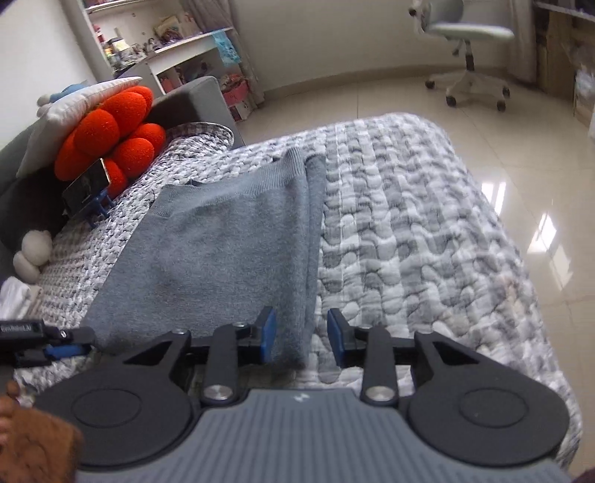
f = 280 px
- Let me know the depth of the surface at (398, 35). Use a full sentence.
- The surface at (398, 35) sits 1.50 m from the camera.
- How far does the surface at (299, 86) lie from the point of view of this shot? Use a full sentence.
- The surface at (299, 86) is at a depth of 1.97 m.
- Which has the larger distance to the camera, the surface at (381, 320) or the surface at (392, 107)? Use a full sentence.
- Of the surface at (381, 320) and the surface at (392, 107), the more distant from the viewpoint is the surface at (392, 107).
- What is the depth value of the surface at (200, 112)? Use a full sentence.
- The surface at (200, 112) is at a depth of 0.73 m.
